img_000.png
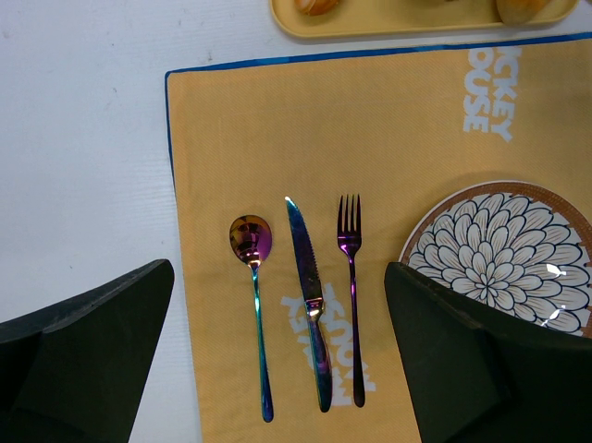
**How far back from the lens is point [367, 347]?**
Point [367, 347] sits about 360 millimetres away.

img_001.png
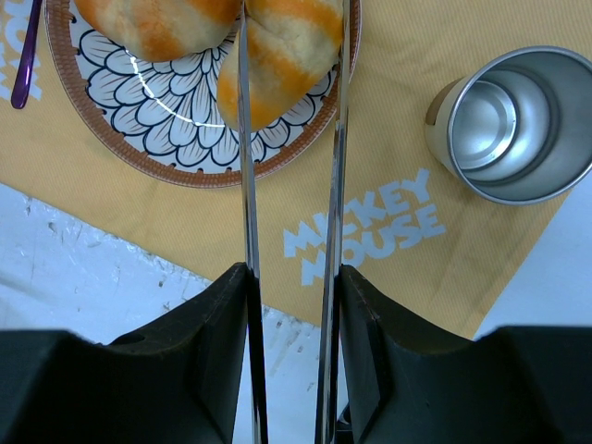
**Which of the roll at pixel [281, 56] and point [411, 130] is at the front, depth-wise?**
The roll at pixel [281, 56] is the nearer one.

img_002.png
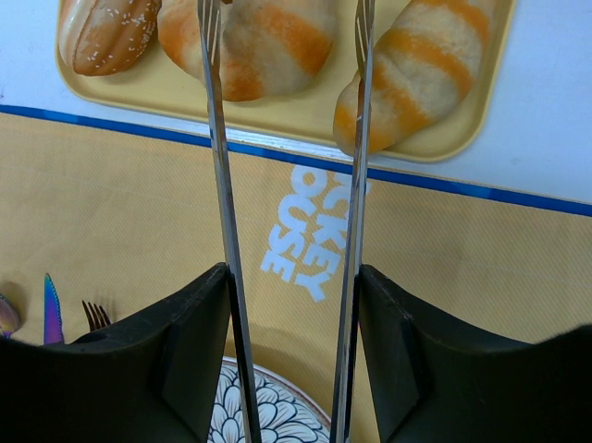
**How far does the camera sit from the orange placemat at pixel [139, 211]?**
It's 283 millimetres away.

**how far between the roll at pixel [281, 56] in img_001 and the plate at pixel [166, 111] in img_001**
Close to 125 millimetres.

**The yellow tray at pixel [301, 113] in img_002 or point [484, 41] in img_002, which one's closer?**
Should be point [484, 41] in img_002.

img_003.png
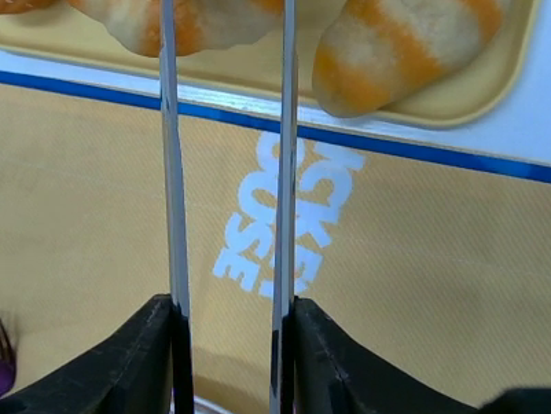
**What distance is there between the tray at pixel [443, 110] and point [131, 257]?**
The distance is about 181 millimetres.

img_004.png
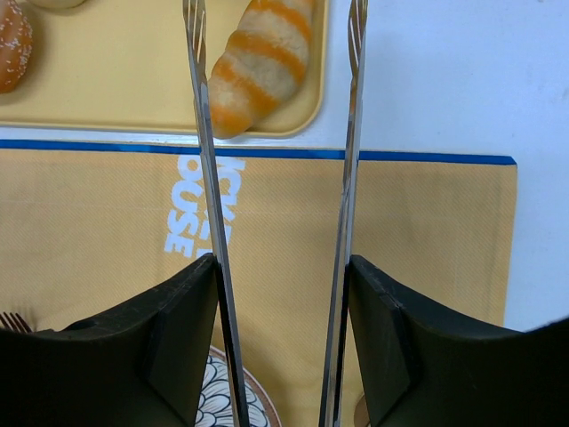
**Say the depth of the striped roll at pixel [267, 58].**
Roughly 238 millimetres.

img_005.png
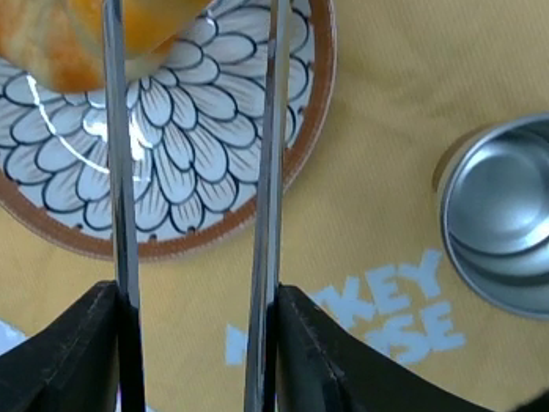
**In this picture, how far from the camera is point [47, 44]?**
It's about 282 millimetres away.

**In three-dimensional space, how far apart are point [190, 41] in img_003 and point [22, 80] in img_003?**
The distance is about 147 millimetres.

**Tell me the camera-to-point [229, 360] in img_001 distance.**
Estimated at 112 millimetres.

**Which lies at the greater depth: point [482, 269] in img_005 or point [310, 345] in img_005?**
Point [482, 269] in img_005 is the farther one.

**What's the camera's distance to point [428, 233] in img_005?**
Estimated at 326 millimetres.

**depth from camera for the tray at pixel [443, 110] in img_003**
268 millimetres, roughly.

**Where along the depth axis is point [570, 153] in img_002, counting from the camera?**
It's about 224 millimetres away.

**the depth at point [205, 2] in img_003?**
204 millimetres.

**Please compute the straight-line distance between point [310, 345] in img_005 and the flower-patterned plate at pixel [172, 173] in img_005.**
Just about 238 millimetres.

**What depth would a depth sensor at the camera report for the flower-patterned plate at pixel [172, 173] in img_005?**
Close to 328 millimetres.

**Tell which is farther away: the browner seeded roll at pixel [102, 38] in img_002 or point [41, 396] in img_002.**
the browner seeded roll at pixel [102, 38] in img_002

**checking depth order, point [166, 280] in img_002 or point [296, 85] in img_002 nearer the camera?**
Looks like point [296, 85] in img_002.

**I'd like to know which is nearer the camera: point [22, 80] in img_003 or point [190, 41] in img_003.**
Point [190, 41] in img_003, I think.

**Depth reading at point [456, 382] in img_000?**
Around 87 millimetres.

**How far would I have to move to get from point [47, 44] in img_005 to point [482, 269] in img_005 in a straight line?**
Close to 226 millimetres.

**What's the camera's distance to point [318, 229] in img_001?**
Point [318, 229] in img_001 sits about 291 millimetres away.

